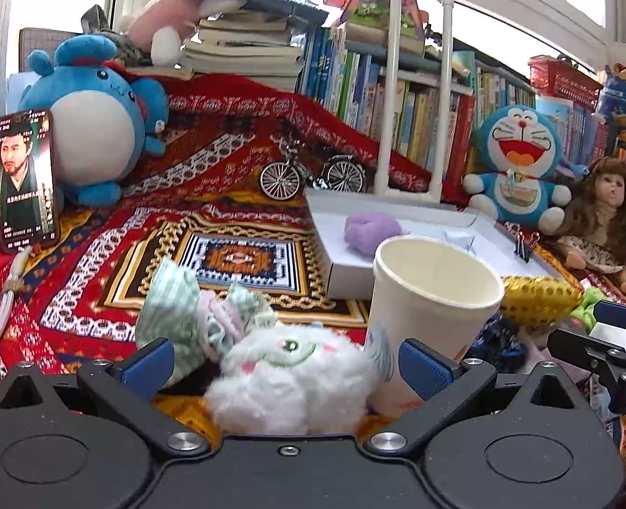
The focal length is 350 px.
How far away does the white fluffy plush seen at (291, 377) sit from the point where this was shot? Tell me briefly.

Estimated at 17.2 centimetres.

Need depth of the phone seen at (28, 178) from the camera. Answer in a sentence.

That's 28.1 centimetres.

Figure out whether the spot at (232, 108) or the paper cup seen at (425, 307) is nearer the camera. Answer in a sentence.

The paper cup seen at (425, 307) is in front.

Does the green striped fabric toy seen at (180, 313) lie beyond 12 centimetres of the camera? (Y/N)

Y

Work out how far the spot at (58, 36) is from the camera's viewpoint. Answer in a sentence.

It's roughly 37.1 centimetres from the lens.

